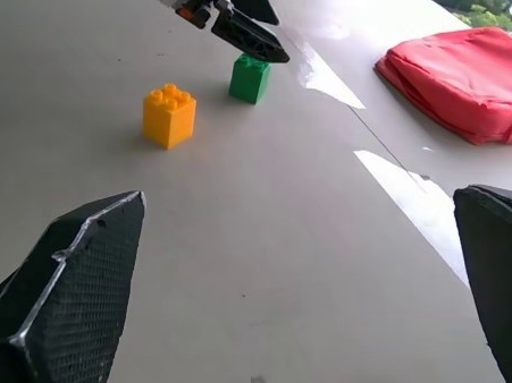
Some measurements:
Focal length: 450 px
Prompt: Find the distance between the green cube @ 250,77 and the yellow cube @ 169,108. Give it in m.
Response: That's roughly 0.110 metres.

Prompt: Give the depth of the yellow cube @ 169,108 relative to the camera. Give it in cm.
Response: Roughly 35.0 centimetres.

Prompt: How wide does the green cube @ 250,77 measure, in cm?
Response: I'd say 3.4 centimetres.

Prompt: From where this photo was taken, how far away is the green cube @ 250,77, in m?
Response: I'd say 0.434 metres.

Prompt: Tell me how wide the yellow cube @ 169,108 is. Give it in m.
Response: About 0.041 metres, judging by the image.

